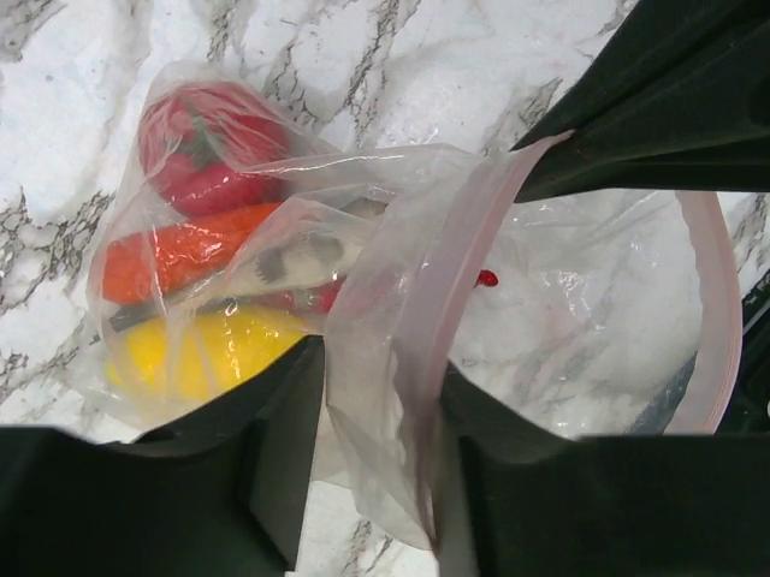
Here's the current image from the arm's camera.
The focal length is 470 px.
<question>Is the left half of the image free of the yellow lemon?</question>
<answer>no</answer>
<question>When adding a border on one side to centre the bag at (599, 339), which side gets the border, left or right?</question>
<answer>right</answer>
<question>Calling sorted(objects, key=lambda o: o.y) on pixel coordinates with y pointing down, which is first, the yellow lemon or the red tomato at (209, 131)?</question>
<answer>the red tomato</answer>
